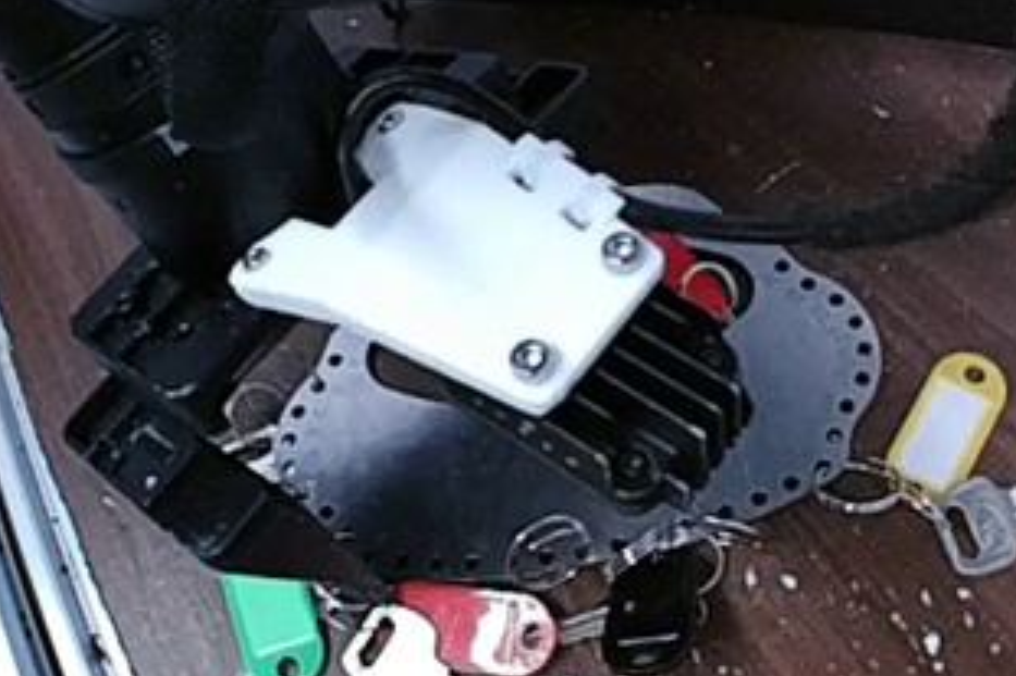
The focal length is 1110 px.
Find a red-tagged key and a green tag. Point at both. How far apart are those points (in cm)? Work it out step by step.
Red-tagged key: pixel (494, 628), depth ≈ 27.8 cm
Green tag: pixel (276, 618), depth ≈ 28.7 cm
Difference in the image plane ≈ 5.9 cm
Depth difference = 28.7 - 27.8 = 0.9 cm
Total distance = sqrt(difference in the image plane^2 + depth difference^2) = sqrt(5.9^2 + 0.9^2) = 6.0 cm
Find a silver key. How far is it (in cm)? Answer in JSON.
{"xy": [393, 658], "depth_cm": 28.0}
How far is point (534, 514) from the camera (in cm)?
29.2
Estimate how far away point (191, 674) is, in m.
0.287
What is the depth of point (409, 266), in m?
0.193
